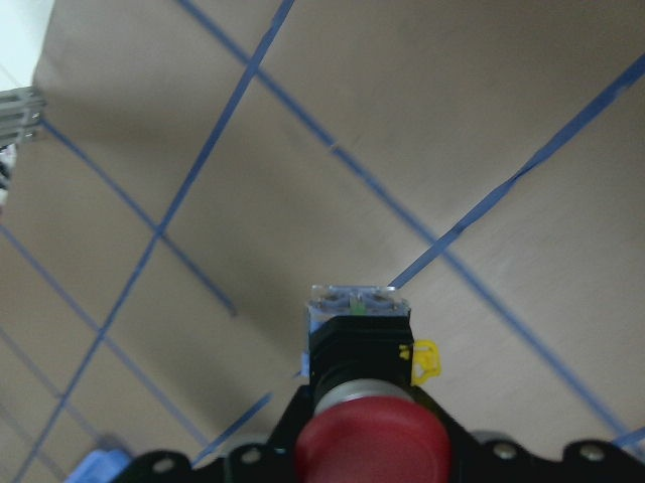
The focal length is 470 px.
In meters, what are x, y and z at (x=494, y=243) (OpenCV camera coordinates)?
(0.139, 0.001, 0.385)

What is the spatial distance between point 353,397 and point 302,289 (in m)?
0.318

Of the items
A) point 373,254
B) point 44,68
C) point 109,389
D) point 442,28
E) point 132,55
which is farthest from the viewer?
point 109,389

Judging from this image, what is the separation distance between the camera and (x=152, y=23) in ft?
1.422

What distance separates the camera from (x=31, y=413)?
1.978 feet

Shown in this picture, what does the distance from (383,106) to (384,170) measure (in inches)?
2.08

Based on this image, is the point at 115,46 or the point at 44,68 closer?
the point at 115,46

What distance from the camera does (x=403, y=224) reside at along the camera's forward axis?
0.404m

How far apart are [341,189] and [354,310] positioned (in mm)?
251

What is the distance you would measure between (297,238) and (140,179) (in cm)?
17.7

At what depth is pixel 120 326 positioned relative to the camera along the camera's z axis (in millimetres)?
526

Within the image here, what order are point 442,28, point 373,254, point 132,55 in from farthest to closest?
point 132,55 → point 373,254 → point 442,28

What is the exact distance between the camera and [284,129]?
0.417 metres

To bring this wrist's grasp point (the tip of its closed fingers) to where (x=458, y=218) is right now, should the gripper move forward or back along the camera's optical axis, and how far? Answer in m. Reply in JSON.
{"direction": "forward", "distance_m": 0.229}

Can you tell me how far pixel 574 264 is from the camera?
1.215 feet

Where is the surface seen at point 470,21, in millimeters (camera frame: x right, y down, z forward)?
(110, -166, 353)

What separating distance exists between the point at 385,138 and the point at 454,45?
8.7 centimetres

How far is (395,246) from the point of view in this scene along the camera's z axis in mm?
411

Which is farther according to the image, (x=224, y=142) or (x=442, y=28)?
(x=224, y=142)

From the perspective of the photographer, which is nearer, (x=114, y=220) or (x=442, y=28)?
(x=442, y=28)

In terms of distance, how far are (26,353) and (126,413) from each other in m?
0.154

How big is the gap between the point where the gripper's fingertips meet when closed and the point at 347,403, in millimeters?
37

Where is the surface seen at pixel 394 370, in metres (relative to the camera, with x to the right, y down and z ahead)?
(0.023, 0.042, 0.154)

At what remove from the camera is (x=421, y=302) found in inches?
16.34

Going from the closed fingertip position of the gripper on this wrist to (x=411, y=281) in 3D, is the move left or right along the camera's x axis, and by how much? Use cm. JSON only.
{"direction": "right", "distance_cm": 6.5}

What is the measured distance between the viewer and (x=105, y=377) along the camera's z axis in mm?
550

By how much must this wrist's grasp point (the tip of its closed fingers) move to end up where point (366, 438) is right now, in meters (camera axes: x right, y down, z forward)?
(-0.001, -0.009, -0.045)
